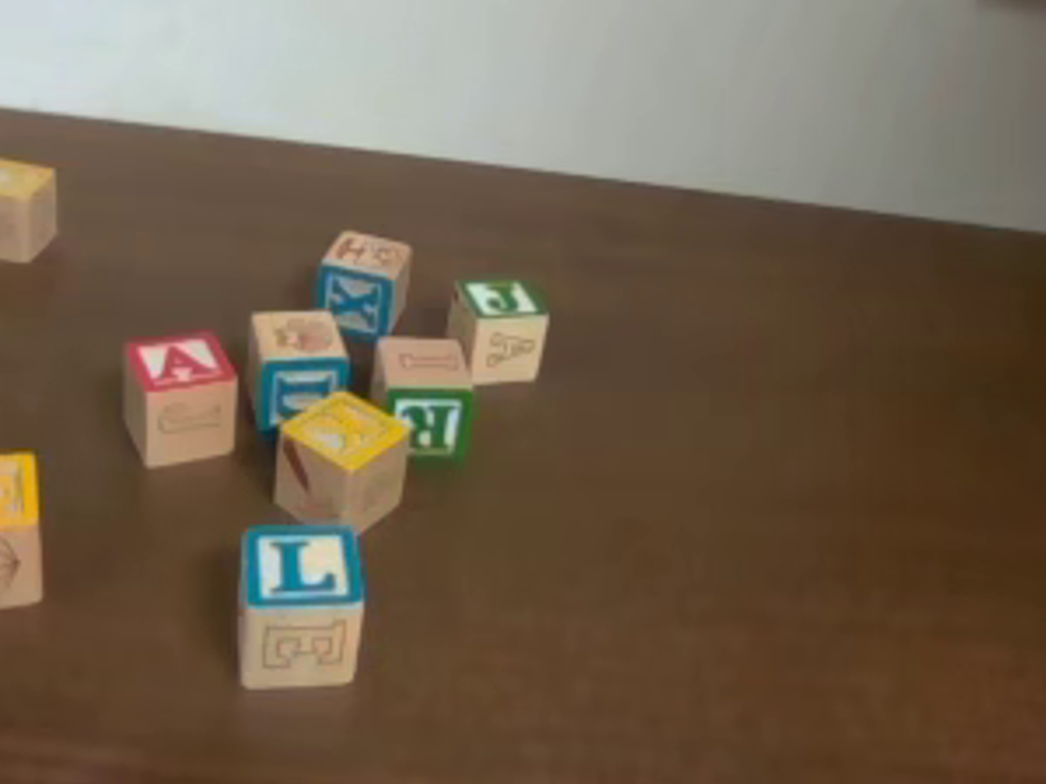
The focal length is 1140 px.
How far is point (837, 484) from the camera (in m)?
0.43
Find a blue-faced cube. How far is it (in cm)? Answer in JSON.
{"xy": [365, 264], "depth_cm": 45.1}
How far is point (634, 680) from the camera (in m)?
0.33
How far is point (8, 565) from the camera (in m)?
0.31
